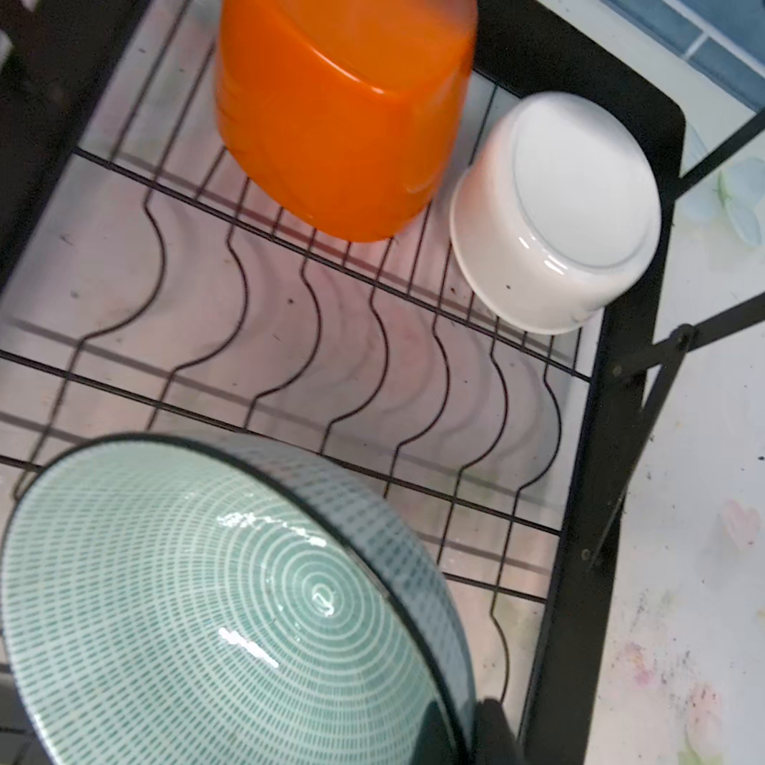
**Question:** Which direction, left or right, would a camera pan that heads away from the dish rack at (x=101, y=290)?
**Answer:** right

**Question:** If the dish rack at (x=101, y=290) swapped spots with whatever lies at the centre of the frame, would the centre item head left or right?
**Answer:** left

